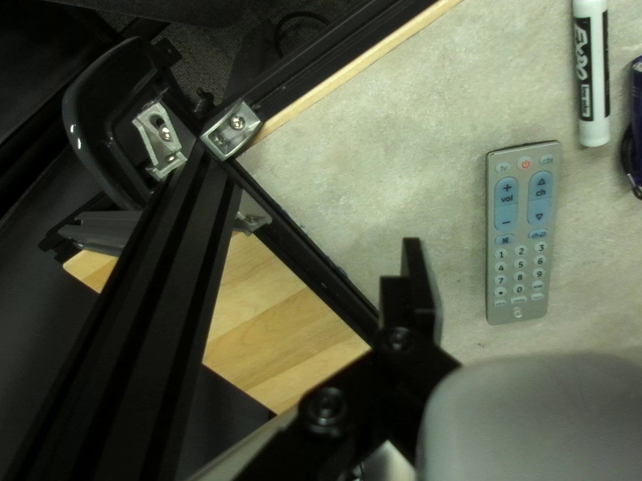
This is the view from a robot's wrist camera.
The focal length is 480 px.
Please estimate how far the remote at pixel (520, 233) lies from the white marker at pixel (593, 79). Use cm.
10.8 centimetres

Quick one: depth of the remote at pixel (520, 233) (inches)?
13.2 inches

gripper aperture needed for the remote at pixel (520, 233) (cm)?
4.8 centimetres

